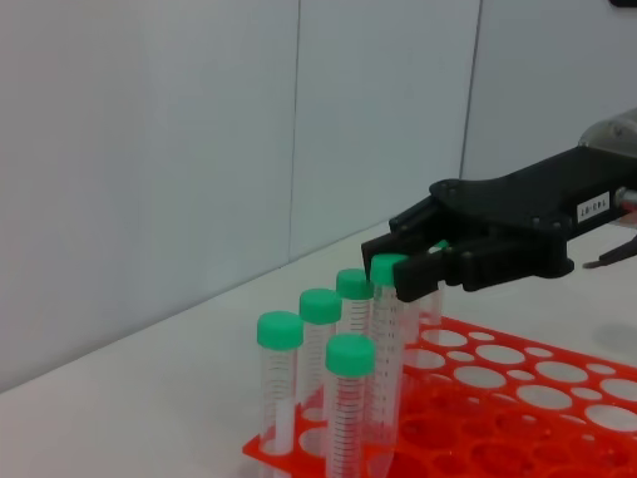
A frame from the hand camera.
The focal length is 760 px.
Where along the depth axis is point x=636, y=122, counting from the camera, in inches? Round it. 16 in
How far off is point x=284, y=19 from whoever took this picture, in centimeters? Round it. 65 cm
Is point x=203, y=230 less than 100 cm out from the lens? yes
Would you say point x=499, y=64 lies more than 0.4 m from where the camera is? yes
